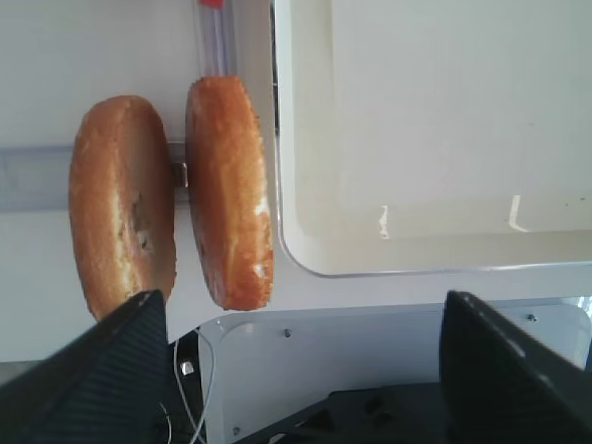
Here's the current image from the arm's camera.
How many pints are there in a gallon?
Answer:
8 pints
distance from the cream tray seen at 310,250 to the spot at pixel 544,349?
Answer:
7.2 inches.
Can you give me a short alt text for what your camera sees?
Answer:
Two brown, bread-like pieces sit beside a cream tray, with dark gripper fingers below.
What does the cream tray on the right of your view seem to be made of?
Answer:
Probably plastic
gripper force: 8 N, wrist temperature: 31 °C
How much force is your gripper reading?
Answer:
8 N
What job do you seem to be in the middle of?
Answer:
Probably handling bread-like pieces near a tray
